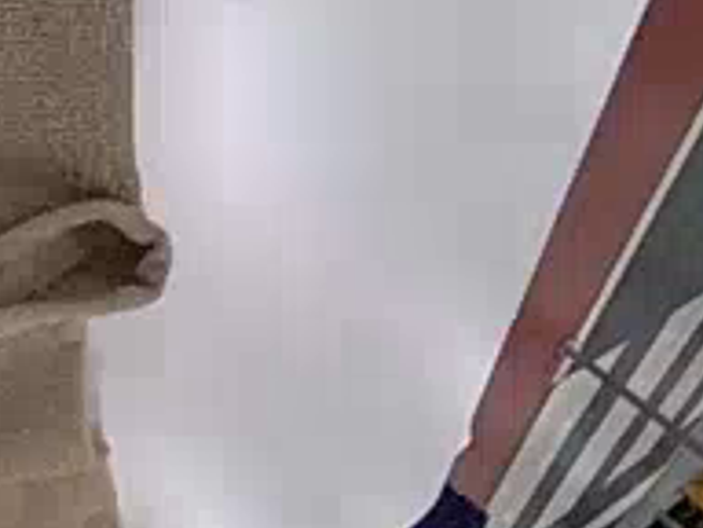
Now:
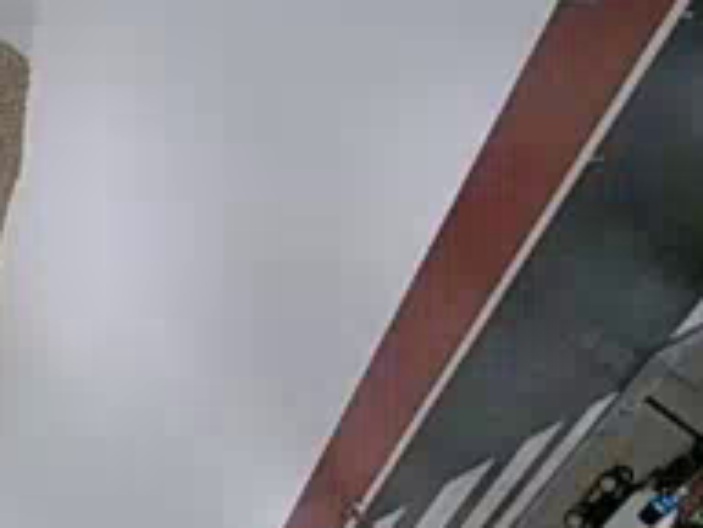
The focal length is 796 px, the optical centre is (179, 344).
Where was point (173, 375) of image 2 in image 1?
out of view
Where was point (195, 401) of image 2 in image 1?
[410, 37]
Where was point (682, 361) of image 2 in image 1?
out of view
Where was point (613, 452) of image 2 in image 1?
out of view
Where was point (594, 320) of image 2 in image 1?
out of view
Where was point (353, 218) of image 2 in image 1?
out of view
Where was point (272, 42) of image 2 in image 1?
out of view
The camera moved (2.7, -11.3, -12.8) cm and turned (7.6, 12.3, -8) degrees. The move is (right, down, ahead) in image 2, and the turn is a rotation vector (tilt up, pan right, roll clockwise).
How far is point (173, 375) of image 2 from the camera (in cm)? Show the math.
Match in image 1: out of view, so can't triangulate
Estimated depth ~ 46.9 cm
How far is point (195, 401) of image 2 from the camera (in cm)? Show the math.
Match in image 1: (410, 37)
Lens distortion: small
With the camera's turn undone = (410, 37) rotated by (-7.6, -12.3, 8) degrees = (258, 183)
Parallax in y = 183 - 401 = -218 px
Pixels from centre = 183 - 344 = -161 px
Depth = (focal length * move down - pixels from centre * move ahead) / parallax = (796 * (-11.3) - (-161) * (-12.8)) / (-218) = (-8994.8 - 2060.8) / (-218) = -11055.6 / (-218) = 50.7 cm
